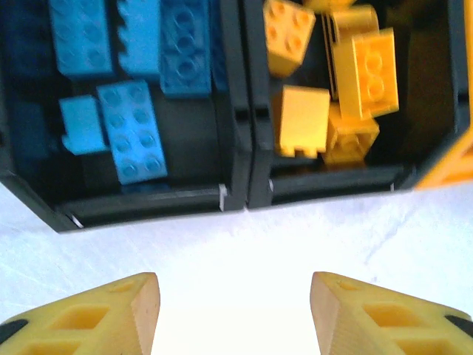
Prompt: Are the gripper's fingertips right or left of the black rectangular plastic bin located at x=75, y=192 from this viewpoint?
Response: Right.

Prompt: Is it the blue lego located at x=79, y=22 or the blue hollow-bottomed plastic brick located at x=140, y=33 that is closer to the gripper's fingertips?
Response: The blue hollow-bottomed plastic brick.

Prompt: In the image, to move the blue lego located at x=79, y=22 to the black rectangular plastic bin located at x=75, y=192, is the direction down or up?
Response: Down.

